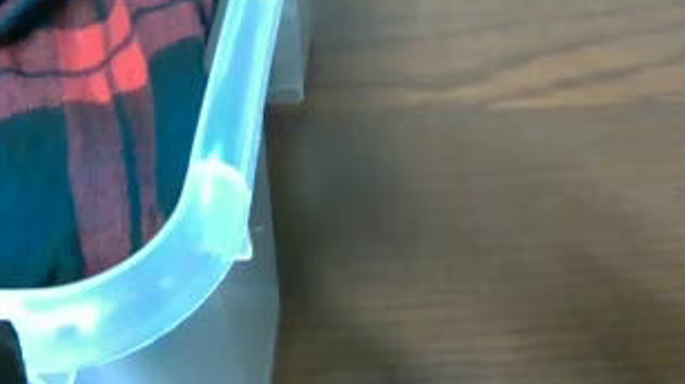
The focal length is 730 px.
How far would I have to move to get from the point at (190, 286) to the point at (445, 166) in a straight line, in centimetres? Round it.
19 centimetres
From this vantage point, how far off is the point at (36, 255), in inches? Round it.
7 inches
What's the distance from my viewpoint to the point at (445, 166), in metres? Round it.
0.30 metres
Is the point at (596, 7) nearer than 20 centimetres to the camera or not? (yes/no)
No
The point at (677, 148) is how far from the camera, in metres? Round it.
0.29 metres
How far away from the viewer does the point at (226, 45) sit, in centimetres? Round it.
15 centimetres
